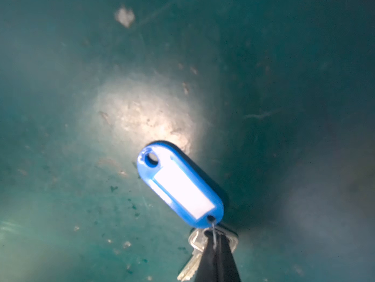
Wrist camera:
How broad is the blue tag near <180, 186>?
Something like 23 mm.
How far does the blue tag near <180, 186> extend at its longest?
Looks like 49 mm.
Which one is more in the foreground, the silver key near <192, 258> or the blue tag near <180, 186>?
the blue tag
